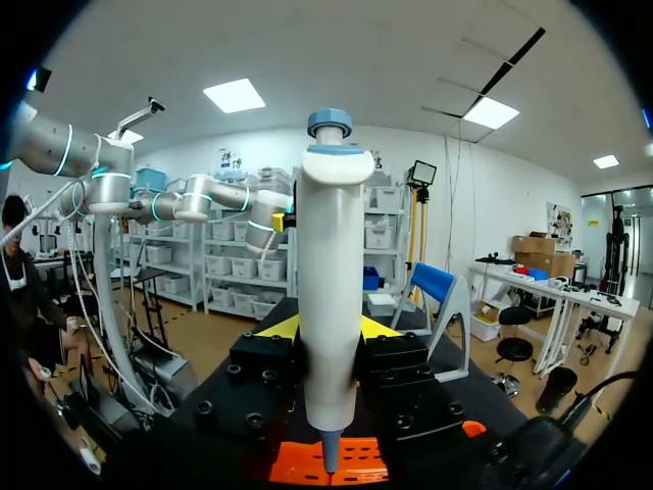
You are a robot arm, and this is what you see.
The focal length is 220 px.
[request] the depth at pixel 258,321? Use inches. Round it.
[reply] Roughly 94 in from the viewpoint.
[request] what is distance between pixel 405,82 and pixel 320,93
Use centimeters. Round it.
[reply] Just about 94 cm.
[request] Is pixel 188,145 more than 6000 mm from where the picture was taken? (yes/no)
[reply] No
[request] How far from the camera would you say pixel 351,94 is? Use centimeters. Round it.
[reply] Its depth is about 201 cm.
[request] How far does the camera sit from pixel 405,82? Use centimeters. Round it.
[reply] 165 cm from the camera.
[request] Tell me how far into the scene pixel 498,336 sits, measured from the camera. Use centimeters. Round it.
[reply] Somewhere near 174 cm.
